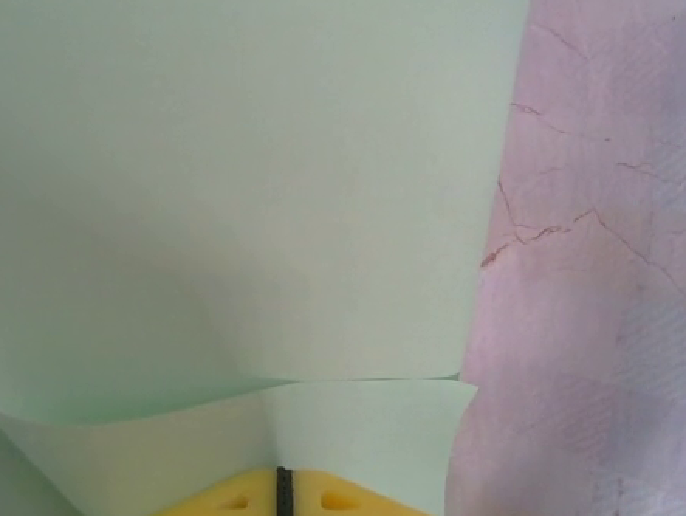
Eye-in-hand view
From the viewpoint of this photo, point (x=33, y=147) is 6 cm away.
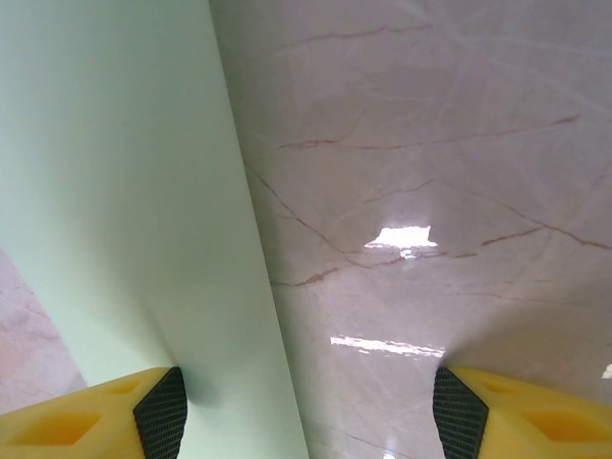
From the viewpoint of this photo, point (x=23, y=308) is 16 cm away.
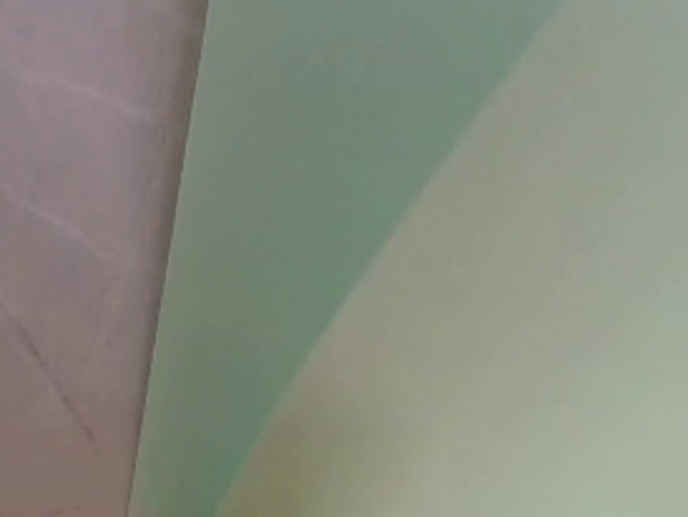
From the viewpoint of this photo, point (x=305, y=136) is 8 cm away.
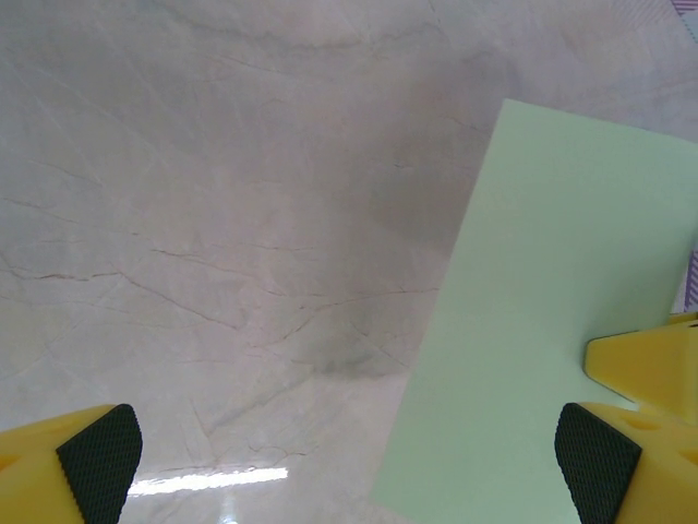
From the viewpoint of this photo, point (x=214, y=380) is 20 cm away.
